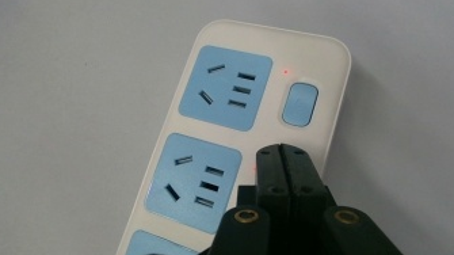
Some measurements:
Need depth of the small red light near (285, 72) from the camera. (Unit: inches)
That's 5 inches.
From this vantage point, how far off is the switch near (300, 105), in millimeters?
The depth is 117 millimeters.
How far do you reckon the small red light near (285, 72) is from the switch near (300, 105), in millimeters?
16 millimeters
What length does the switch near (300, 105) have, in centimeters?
I'd guess 2 centimeters.
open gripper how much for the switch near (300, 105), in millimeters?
Something like 11 millimeters.
